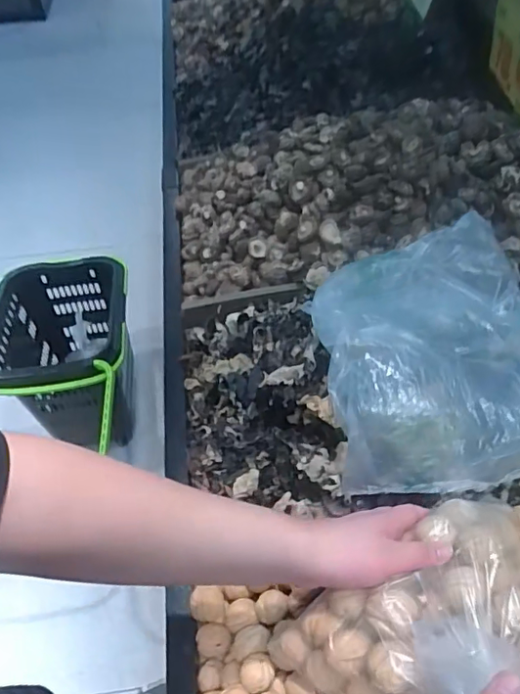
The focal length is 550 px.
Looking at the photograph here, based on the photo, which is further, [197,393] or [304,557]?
[197,393]

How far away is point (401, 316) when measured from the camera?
1.965 feet

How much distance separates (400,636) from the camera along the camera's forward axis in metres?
0.394

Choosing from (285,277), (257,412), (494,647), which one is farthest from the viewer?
(285,277)

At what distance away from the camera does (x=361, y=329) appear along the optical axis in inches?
22.09

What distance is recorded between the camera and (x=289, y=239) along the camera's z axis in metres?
0.900

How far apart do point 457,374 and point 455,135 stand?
536 mm

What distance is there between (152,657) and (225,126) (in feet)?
4.122

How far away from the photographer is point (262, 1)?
59.78 inches

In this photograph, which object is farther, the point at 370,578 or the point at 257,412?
the point at 257,412

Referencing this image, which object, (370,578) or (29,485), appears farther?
(370,578)

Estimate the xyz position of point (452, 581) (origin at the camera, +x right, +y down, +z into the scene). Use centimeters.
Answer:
(15.4, 18.8, 40.8)

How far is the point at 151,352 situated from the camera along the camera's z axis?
219.0cm

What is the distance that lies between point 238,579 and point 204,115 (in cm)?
108.7

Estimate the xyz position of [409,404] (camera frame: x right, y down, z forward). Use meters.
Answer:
(0.143, 0.057, 0.515)

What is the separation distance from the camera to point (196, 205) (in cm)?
102.6

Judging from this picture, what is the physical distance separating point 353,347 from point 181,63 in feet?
4.113

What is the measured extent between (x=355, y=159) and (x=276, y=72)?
43.2 centimetres

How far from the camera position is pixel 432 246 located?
0.681 metres

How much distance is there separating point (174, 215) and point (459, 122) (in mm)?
505

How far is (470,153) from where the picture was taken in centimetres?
88.9

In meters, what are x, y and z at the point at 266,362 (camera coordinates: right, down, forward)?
(0.009, 0.023, 0.685)

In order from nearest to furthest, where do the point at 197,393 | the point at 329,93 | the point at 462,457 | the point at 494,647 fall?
the point at 494,647 < the point at 462,457 < the point at 197,393 < the point at 329,93
